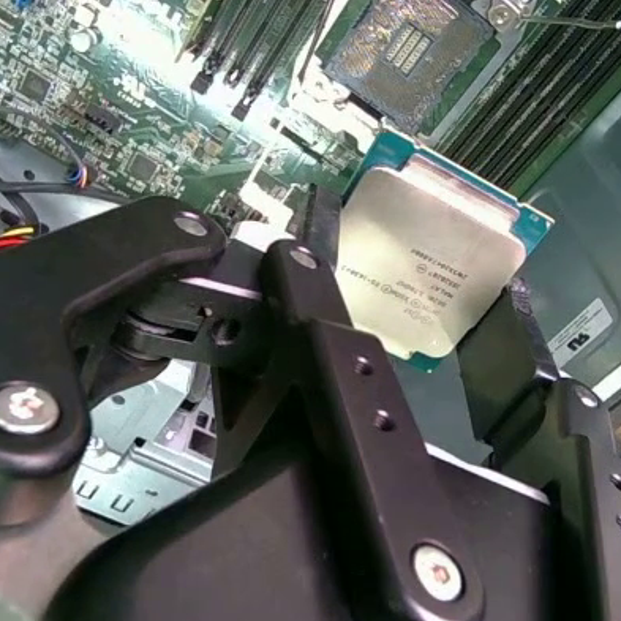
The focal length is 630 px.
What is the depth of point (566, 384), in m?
0.122
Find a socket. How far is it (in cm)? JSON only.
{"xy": [411, 33], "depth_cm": 27.3}
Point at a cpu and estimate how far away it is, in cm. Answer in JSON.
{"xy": [427, 269], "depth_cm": 14.6}
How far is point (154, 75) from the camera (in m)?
0.286
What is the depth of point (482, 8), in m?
0.267
